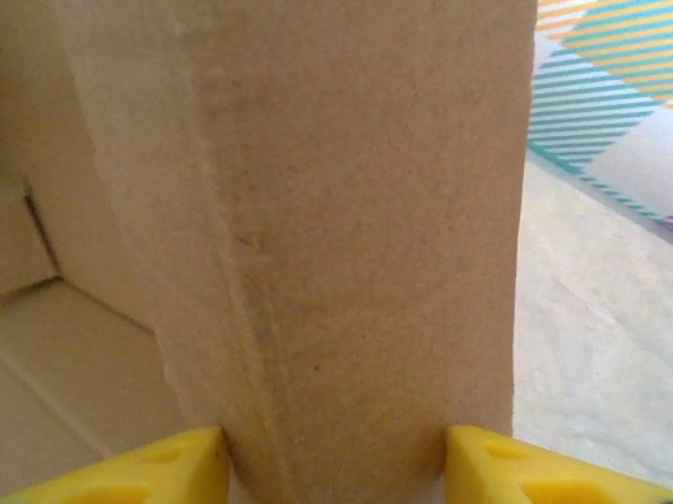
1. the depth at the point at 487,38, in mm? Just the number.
78
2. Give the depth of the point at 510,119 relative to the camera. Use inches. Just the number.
3.4
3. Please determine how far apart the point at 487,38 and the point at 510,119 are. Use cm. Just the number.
1.5
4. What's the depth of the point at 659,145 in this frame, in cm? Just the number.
39.6
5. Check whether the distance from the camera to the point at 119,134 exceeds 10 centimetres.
No
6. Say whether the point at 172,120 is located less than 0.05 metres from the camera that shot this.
No
